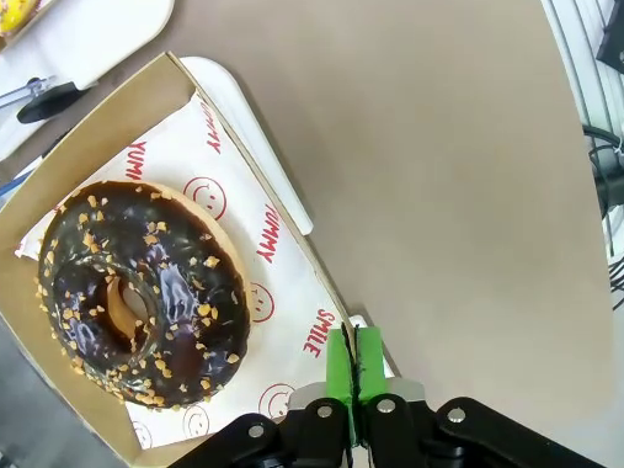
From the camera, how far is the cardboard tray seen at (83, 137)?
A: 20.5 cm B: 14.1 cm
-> B
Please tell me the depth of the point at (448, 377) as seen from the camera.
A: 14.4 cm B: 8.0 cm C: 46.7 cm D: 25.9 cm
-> C
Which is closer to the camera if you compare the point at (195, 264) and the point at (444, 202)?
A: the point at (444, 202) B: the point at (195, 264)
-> B
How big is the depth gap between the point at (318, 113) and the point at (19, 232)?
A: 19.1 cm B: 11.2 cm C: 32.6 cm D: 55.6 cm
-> A
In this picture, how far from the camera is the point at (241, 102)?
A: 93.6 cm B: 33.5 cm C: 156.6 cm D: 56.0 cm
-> B
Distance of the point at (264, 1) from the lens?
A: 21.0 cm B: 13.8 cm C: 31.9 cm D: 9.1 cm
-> C
